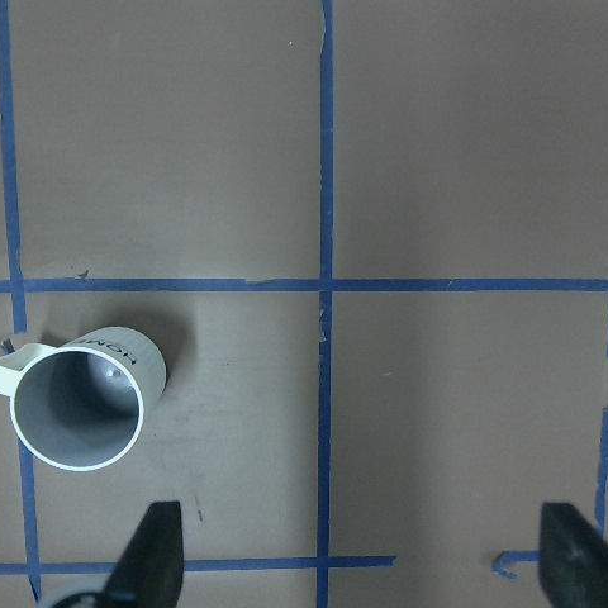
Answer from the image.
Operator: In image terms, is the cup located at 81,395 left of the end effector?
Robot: yes
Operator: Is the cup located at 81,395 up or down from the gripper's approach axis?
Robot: It's down.
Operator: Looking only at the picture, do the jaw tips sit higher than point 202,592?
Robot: Yes.
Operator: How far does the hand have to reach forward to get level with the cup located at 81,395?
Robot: It's 299 mm.
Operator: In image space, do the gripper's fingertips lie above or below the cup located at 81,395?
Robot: In the photo, the gripper's fingertips are below the cup located at 81,395.
